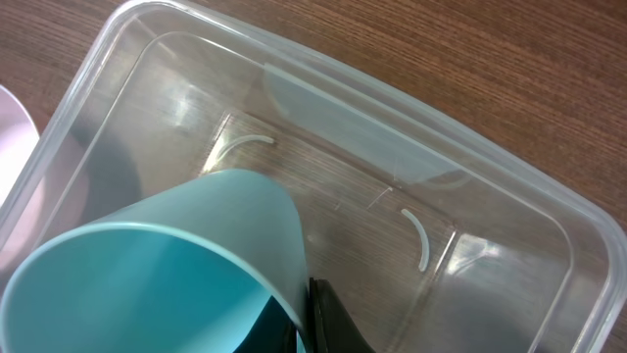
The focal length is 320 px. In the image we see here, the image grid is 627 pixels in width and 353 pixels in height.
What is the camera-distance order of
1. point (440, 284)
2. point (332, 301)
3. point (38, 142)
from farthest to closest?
point (38, 142) → point (440, 284) → point (332, 301)

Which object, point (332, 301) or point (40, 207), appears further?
point (40, 207)

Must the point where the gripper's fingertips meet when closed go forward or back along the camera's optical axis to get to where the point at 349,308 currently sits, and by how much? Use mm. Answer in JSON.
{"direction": "forward", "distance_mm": 97}

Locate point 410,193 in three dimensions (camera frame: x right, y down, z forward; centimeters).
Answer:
(6.1, 1.1, 19.4)

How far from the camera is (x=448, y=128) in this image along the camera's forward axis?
190 millimetres

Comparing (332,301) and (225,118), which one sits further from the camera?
(225,118)

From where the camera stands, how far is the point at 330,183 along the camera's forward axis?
197mm

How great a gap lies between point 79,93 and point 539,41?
0.979ft

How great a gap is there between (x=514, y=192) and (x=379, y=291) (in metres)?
0.098

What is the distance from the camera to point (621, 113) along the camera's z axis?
0.189 meters

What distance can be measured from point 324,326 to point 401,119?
141 millimetres

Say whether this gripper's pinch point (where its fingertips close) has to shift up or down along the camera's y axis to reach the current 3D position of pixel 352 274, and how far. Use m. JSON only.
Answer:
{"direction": "down", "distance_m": 0.025}

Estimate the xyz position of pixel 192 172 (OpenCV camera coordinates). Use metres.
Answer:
(-0.076, -0.002, 0.203)

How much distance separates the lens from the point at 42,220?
20.7 cm

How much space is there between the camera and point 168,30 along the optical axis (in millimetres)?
210

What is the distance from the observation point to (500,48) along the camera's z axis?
0.196 meters

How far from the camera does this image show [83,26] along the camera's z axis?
0.214 m

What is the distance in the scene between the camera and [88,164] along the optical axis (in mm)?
208

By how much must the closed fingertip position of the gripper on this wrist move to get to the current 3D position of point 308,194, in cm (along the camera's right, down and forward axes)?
(-0.1, -2.3, 10.3)

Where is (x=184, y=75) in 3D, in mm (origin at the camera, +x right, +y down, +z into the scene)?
(-83, -66, 208)

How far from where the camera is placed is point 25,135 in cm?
21.0

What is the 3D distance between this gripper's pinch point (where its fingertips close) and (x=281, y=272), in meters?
0.021

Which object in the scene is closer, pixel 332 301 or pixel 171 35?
pixel 332 301

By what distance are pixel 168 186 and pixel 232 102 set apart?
0.222 ft

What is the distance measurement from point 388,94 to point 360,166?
1.84 inches

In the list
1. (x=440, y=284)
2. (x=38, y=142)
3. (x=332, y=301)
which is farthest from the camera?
(x=38, y=142)

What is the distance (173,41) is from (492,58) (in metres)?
0.205
